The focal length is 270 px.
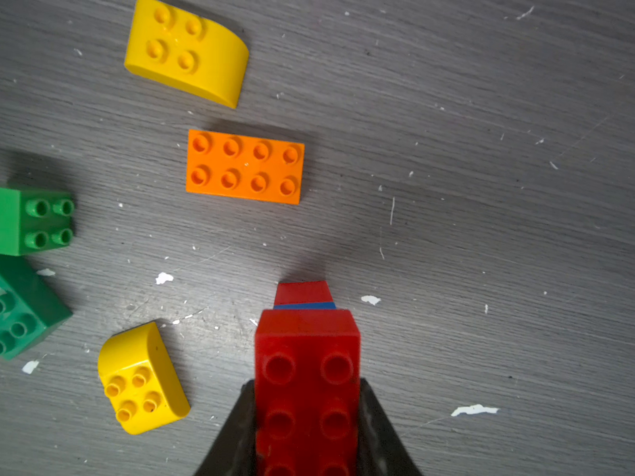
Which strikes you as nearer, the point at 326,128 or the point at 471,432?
the point at 326,128

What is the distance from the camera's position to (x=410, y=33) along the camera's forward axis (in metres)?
0.16

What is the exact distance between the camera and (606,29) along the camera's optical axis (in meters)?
0.16

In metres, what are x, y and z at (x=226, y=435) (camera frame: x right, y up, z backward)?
(-0.023, -0.047, -0.067)

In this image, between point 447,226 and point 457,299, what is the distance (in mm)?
46

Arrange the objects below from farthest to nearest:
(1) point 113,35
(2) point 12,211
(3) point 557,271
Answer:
(3) point 557,271 > (1) point 113,35 > (2) point 12,211

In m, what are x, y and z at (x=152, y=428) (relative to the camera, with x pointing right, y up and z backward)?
(-0.102, -0.110, -0.161)

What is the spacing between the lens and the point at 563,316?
181 mm

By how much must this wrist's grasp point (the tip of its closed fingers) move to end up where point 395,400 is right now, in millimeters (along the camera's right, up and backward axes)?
(55, -51, -87)

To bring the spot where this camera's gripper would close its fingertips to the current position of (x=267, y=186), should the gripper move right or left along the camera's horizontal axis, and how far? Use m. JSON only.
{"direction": "left", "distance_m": 0.025}

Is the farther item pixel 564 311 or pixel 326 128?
pixel 564 311

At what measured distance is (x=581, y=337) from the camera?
7.24 inches

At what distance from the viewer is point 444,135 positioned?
164mm

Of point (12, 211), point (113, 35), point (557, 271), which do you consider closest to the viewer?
point (12, 211)

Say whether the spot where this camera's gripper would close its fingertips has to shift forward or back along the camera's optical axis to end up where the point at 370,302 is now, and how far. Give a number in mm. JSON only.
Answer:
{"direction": "forward", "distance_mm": 79}

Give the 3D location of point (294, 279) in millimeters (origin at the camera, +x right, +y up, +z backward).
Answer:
(-15, -25, -169)

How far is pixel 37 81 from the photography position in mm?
148

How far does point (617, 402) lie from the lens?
0.626 feet

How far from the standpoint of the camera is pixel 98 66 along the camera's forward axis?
14.9 cm

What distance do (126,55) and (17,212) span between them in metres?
0.09

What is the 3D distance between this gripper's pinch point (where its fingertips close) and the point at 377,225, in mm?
102

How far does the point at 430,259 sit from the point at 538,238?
0.232 ft

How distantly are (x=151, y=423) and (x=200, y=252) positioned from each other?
9.9 cm

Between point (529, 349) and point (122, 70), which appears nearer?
point (122, 70)

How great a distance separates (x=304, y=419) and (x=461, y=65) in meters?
0.19

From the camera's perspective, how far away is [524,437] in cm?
19.0

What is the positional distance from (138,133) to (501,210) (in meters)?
0.23
